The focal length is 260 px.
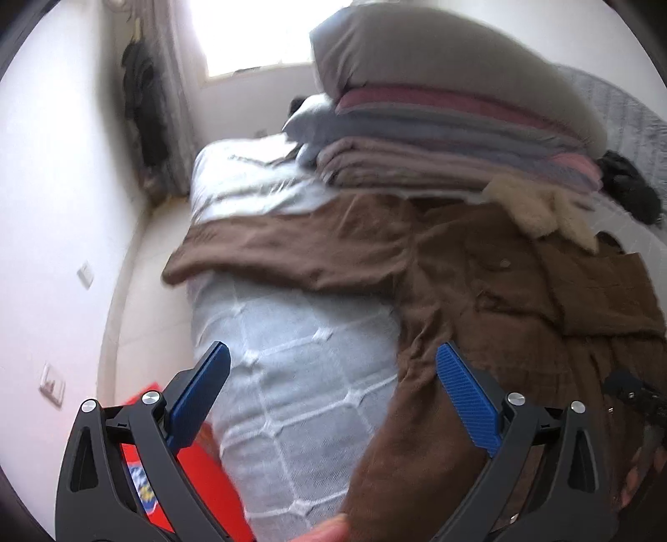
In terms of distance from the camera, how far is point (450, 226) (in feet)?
1.11

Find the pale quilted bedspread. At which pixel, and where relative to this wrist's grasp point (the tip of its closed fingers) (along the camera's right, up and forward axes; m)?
[300,375], offset (-0.027, -0.055, 0.081)

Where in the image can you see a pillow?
(438,125)

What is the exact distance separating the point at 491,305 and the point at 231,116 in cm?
220.3

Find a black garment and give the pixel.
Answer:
(630,184)

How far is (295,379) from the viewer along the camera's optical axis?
20.8 centimetres

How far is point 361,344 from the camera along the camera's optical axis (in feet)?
0.79

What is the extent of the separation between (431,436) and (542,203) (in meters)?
0.44

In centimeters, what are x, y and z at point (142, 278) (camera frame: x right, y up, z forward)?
(-103.4, -3.0, 112.8)

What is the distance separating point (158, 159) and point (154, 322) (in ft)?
4.32

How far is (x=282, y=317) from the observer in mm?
263

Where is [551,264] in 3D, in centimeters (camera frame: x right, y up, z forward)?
(32.4, 1.2, 27.6)

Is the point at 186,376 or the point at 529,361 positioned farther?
the point at 529,361

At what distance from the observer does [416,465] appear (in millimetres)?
121

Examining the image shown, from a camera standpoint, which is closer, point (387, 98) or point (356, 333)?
point (356, 333)

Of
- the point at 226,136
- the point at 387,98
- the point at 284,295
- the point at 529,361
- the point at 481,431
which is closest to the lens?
the point at 481,431

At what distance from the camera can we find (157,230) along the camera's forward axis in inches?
58.79

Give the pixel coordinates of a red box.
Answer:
(196, 471)

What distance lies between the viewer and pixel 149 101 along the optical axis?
3.779ft

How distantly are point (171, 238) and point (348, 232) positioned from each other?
57.37 inches

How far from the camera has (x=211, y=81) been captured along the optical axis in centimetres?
143.3
